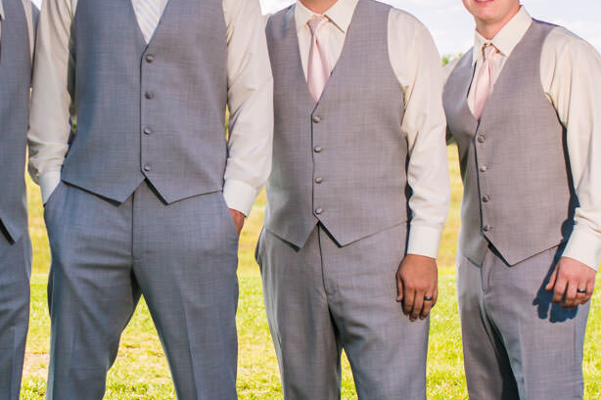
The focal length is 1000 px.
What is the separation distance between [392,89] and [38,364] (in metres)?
5.68

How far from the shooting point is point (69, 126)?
11.7ft

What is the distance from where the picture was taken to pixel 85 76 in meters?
3.45

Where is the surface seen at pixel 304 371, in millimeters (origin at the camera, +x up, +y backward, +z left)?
(-632, -3744, -11)

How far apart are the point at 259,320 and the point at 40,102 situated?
26.0 ft

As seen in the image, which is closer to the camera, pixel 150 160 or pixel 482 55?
pixel 150 160

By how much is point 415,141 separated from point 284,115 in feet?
1.59

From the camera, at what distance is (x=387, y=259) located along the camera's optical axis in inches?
143

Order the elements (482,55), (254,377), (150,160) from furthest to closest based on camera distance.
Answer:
(254,377) > (482,55) > (150,160)

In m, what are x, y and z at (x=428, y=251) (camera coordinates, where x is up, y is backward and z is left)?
(-0.18, -3.62, -0.45)

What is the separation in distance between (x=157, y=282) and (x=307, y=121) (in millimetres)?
797

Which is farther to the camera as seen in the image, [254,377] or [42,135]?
[254,377]

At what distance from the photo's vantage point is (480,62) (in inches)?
157

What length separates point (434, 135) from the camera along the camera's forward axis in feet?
12.1

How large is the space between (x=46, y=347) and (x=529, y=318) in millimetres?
6609

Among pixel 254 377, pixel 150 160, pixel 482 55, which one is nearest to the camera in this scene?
pixel 150 160

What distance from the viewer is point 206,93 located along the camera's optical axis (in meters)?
3.47

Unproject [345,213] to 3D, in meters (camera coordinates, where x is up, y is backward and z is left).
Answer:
(-0.05, -3.60, -0.15)

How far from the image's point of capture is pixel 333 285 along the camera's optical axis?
363 centimetres

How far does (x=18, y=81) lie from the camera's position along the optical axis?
11.5 feet

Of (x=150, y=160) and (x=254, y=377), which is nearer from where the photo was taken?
(x=150, y=160)

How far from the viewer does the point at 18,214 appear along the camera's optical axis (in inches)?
139

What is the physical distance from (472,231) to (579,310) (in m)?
0.48
